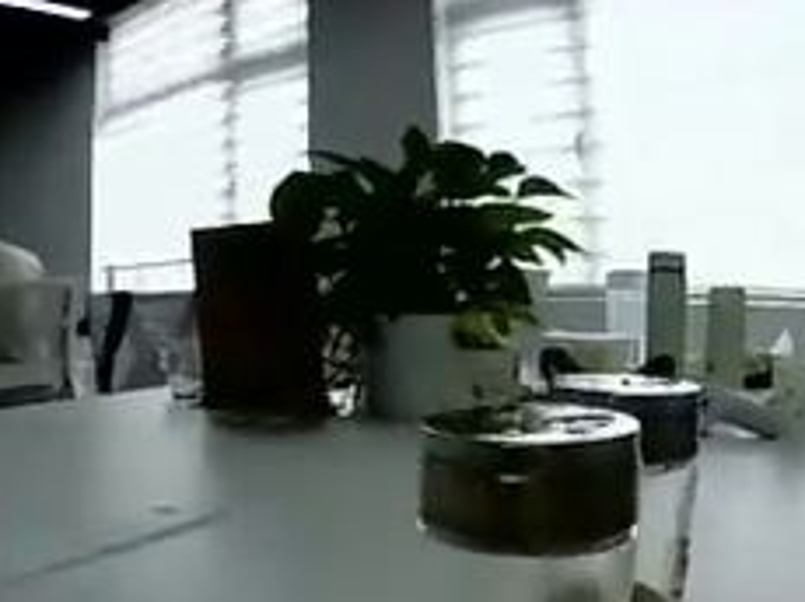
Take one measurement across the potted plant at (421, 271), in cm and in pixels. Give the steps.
True size: about 31.6 cm
Endpoints: (322, 295), (568, 238)
Size in pixels = sqrt((568 - 322)^2 + (295 - 238)^2) = 253 px
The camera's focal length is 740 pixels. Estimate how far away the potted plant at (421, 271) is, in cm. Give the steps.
Distance from the camera = focal length * true size / size in pixels = 740 * 31.6 / 253 = 92.4 cm
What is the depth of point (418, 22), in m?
2.647
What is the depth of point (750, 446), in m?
0.671
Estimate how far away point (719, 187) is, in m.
2.035
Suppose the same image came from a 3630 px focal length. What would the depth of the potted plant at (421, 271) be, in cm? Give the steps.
Distance from the camera = focal length * true size / size in pixels = 3630 * 31.6 / 253 = 453.4 cm
